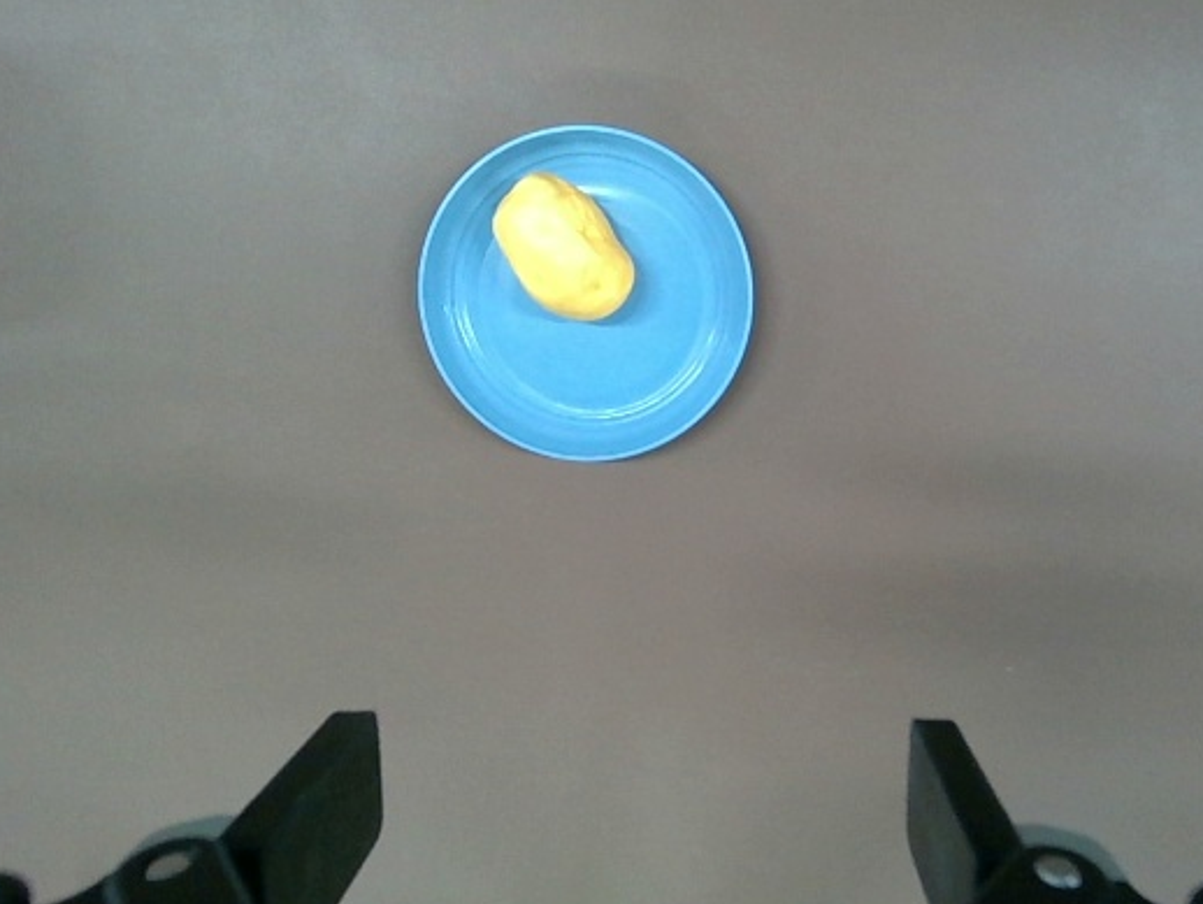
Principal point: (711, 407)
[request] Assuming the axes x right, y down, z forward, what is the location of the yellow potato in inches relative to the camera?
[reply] [-3.3, -3.4, 19.8]
